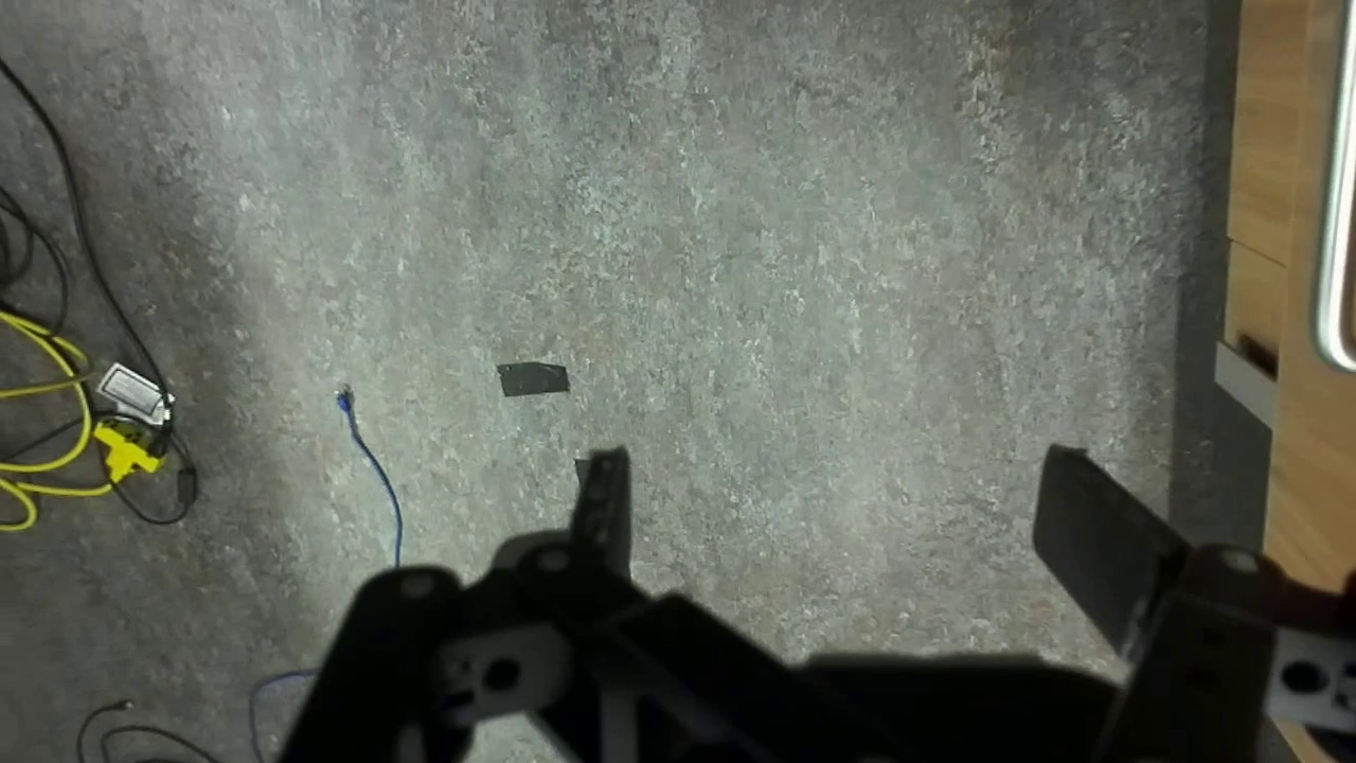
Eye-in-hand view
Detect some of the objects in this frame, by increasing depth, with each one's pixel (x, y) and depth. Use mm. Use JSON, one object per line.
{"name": "black tape piece", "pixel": [524, 378], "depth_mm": 1093}
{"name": "yellow extension cord", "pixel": [69, 358], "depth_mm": 1199}

